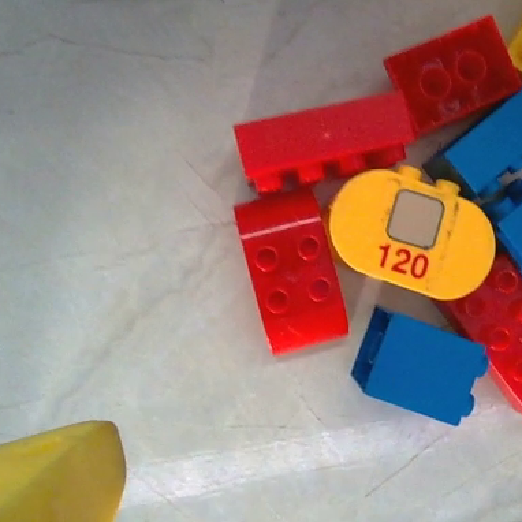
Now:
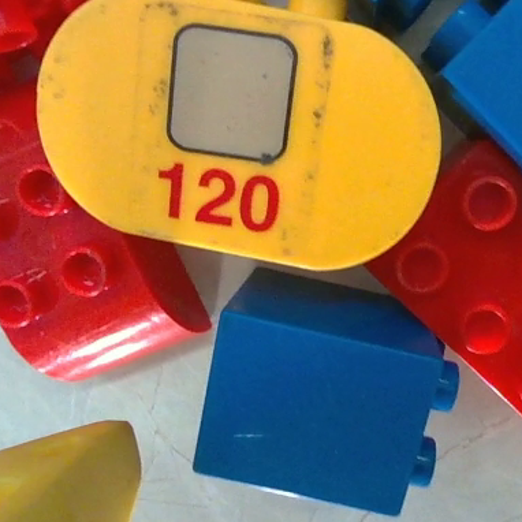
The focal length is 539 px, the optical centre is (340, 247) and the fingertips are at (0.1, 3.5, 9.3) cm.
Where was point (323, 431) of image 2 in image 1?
[429, 376]
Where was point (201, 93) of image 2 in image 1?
[403, 216]
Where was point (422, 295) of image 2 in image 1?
[473, 319]
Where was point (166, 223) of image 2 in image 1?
[378, 269]
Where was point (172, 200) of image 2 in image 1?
[383, 259]
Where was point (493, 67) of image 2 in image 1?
[517, 226]
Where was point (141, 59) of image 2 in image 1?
[382, 199]
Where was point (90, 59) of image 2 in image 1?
[361, 196]
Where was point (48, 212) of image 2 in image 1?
[309, 258]
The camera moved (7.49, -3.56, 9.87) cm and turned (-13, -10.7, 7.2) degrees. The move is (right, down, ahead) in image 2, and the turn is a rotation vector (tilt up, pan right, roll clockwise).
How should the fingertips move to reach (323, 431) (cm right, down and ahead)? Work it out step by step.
In image 1: (429, 376)
Lens distortion: small
Without the rotation = (429, 376) rotated by (13, 10.7, -7.2) degrees = (542, 236)
Disparity in x = 542 − 323 = 219 px
Pixels from centre = 542 − 340 = 202 px
Depth = (focal length × move right − pixels from centre × move ahead) ÷ disparity = (539 × 7.49 − 202 × 9.87) ÷ 219 = (4037.11 − 1993.74) ÷ 219 = 2043.37 ÷ 219 = 9.3 cm
Right of the camera = (x − centre x) × depth ÷ focal length = (323 − 340) × 9.3 ÷ 539 = -0.3 cm
Down from the camera = (y − centre y) × depth ÷ focal length = (431 − 247) × 9.3 ÷ 539 = 3.2 cm
Offset = (right, down, depth) − fingertips = (-0.3, 3.2, 9.3) − (0.1, 3.5, 9.3) = (-0.4, -0.3, 0.0) cm
Would the fingertips close on that exact spot? yes
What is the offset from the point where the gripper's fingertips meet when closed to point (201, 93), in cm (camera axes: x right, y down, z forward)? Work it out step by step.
In image 1: (403, 216)
Lens distortion: small
Without the rotation = (403, 216) rotated by (13, 10.7, -7.2) degrees = (501, 70)
Disparity in x = 501 − 201 = 300 px
Pixels from centre = 501 − 340 = 161 px
Depth = (focal length × move right − pixels from centre × move ahead) ÷ disparity = (539 × 7.49 − 161 × 9.87) ÷ 300 = (4037.11 − 1589.07) ÷ 300 = 2448.04 ÷ 300 = 8.2 cm
Right of the camera = (x − centre x) × depth ÷ focal length = (201 − 340) × 8.2 ÷ 539 = -2.1 cm
Down from the camera = (y − centre y) × depth ÷ focal length = (93 − 247) × 8.2 ÷ 539 = -2.3 cm
Offset = (right, down, depth) − fingertips = (-2.1, -2.3, 8.2) − (0.1, 3.5, 9.3) = (-2.2, -5.8, -1.1) cm
Would the fingertips close on that exact spot? no
